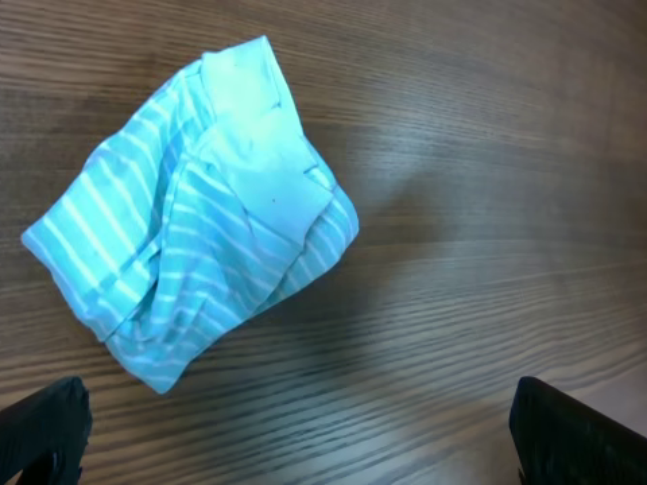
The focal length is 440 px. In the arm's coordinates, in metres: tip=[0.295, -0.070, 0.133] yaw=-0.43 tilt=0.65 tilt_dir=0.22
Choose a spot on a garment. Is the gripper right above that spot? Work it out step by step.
Garment: pixel (200, 222)
Going straight down, the gripper lands at: (169, 301)
Offset right in the picture ≈ 0.015 m
Offset up in the picture ≈ 0.033 m
Picture right, in the arm's axes = (cos(yaw), sin(yaw)) = (cos(-0.43), sin(-0.43)) = (0.909, -0.417)
Picture up, in the arm's axes = (-sin(yaw), cos(yaw)) = (0.417, 0.909)
Move = offset right · picture right + offset up · picture up = 0.015 · (0.909, -0.417) + 0.033 · (0.417, 0.909) = (0.027, 0.024) m
Target = tip + move = (0.295, -0.070) + (0.027, 0.024) = (0.322, -0.046) m
Length of the move = √(0.027² + 0.024²) = 0.036 m
Lined up (within 0.02 m)? 0.036 ≥ 0.02, so no
